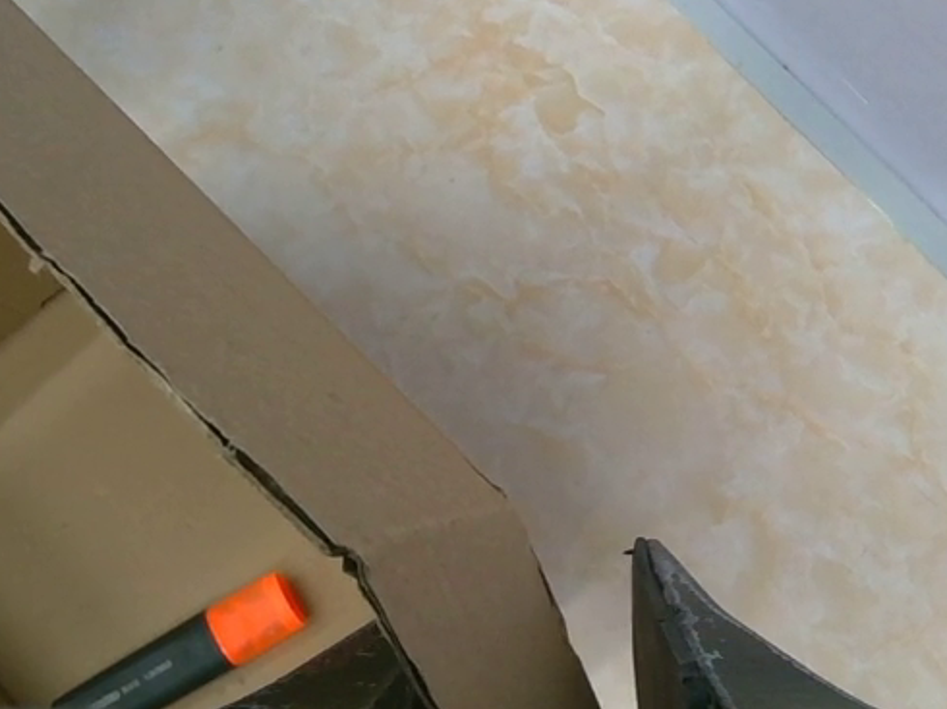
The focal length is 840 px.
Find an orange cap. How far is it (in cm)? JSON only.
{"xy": [259, 613], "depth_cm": 33.9}
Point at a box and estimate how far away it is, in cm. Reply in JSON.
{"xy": [95, 433], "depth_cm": 37.2}
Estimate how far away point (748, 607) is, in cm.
36.3
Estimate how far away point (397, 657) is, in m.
0.093
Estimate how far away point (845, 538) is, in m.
0.370
